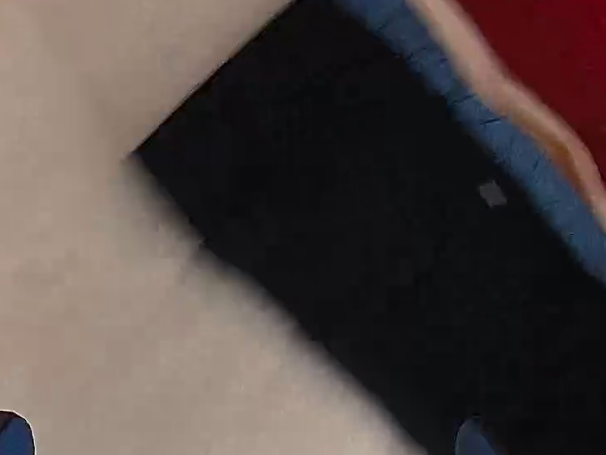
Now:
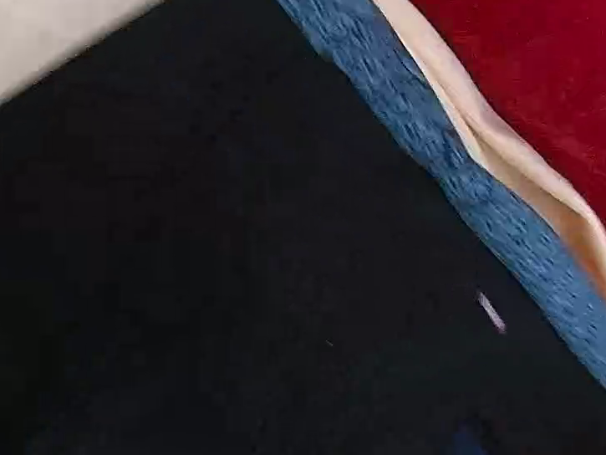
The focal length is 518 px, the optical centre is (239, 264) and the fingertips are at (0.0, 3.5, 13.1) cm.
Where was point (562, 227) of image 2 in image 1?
[551, 150]
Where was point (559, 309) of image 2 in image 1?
[540, 199]
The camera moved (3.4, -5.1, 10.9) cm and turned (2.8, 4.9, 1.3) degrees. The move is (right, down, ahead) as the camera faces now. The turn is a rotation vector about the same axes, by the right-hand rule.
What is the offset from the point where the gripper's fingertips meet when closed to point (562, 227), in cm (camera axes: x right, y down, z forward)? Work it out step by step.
In image 1: (551, 150)
Lens distortion: too large to triangulate
Estimated depth: about 23.0 cm
Right of the camera: about 16.8 cm
Down from the camera: about -2.0 cm
From the fingertips = (right, down, depth) - fingertips = (16.8, -2.0, 23.0) - (0.0, 3.5, 13.1) = (16.8, -5.5, 9.9) cm
Between the fingers? no
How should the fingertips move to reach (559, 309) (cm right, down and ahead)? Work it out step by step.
In image 1: (540, 199)
Lens distortion: too large to triangulate
Estimated depth: about 18.3 cm
Right of the camera: about 13.2 cm
Down from the camera: about 1.8 cm
From the fingertips = (right, down, depth) - fingertips = (13.2, 1.8, 18.3) - (0.0, 3.5, 13.1) = (13.2, -1.7, 5.2) cm
Between the fingers? no
